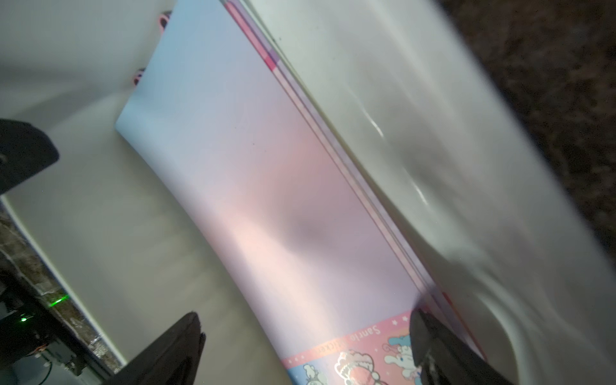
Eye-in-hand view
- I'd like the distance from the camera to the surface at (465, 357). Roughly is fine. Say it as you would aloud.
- seven centimetres
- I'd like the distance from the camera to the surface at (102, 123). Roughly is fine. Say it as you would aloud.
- twelve centimetres
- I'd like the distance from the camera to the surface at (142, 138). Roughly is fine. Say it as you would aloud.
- twelve centimetres
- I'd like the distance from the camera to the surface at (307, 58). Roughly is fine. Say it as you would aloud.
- eight centimetres
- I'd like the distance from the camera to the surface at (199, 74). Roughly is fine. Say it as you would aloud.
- ten centimetres
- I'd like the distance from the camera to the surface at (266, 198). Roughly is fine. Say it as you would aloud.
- eleven centimetres
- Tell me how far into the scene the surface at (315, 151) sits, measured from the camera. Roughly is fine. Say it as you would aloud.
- nine centimetres
